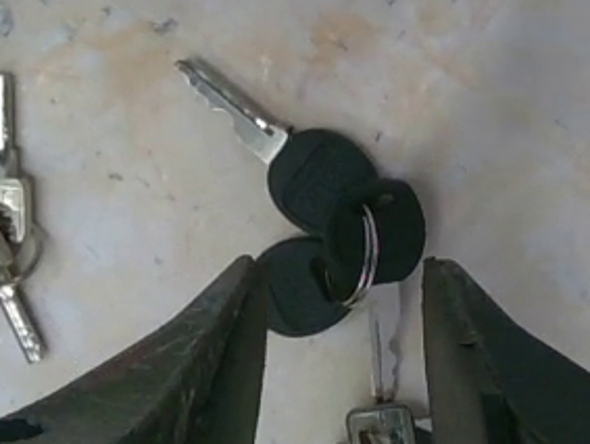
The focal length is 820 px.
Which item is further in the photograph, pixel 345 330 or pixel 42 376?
pixel 42 376

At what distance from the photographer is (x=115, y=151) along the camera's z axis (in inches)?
7.80

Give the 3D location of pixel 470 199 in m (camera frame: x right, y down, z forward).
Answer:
(0.038, -0.005, 0.177)

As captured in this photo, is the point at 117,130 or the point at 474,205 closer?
the point at 474,205

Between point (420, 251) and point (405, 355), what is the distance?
0.026 meters

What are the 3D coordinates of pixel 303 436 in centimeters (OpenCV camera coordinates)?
(0.2, 5.1, 19.8)

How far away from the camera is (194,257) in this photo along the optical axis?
0.648 ft

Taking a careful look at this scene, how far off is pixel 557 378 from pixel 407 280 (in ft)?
0.310

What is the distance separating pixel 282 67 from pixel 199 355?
3.82 inches

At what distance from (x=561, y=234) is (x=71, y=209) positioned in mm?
116

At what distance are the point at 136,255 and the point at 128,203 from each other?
0.013 meters

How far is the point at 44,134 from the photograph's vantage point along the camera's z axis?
0.202m

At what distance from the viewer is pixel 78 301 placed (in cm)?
20.8

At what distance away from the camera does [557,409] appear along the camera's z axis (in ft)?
0.261

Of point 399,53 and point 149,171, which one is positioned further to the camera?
point 149,171

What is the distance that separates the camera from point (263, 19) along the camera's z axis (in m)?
0.182

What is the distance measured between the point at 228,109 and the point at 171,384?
10.6 centimetres

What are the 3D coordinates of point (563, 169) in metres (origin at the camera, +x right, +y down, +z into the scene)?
(0.057, -0.011, 0.170)

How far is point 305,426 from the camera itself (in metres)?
0.198

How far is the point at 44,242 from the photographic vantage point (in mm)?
207

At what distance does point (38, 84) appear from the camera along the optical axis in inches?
7.89
